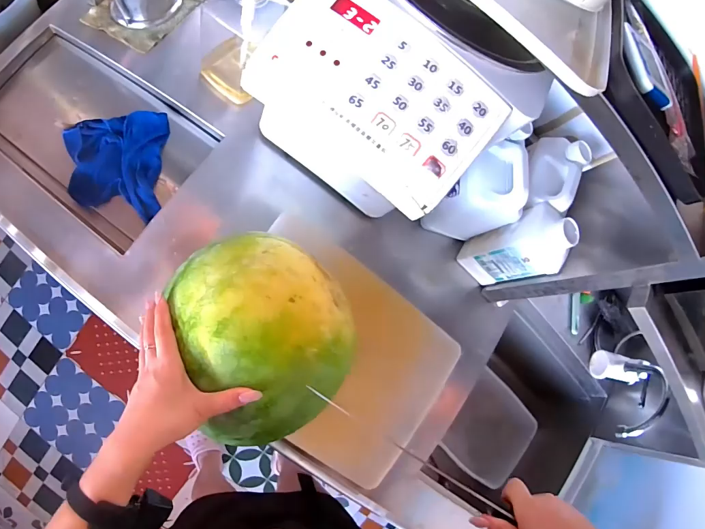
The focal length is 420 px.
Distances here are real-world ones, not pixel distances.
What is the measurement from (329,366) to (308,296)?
0.256 feet

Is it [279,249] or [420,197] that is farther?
[279,249]

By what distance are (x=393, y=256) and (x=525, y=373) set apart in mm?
506

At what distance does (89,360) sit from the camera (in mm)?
1182

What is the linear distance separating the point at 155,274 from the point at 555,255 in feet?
1.916

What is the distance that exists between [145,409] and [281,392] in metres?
0.128

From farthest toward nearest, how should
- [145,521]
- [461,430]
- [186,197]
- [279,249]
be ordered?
1. [461,430]
2. [186,197]
3. [279,249]
4. [145,521]

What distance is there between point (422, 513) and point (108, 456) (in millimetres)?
583

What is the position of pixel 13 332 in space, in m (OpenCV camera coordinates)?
(-1.188, 0.231, 1.113)

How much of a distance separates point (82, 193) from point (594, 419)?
1210 mm

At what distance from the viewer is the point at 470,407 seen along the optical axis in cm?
92.9

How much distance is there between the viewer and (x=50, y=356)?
3.796ft

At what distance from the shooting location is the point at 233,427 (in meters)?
0.373

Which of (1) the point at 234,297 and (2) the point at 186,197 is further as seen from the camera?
(2) the point at 186,197

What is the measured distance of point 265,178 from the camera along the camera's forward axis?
791 mm

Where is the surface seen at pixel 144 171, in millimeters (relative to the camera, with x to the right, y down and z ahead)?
(-322, -153, 593)

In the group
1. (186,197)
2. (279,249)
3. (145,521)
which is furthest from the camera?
(186,197)

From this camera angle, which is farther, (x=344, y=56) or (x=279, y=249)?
(x=279, y=249)

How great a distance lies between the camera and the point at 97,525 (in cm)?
25.4

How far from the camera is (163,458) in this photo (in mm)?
1257

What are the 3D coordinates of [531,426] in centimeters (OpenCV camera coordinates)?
(49.3, 40.5, 97.6)

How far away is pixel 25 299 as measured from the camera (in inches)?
45.09

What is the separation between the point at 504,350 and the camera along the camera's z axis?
3.327ft
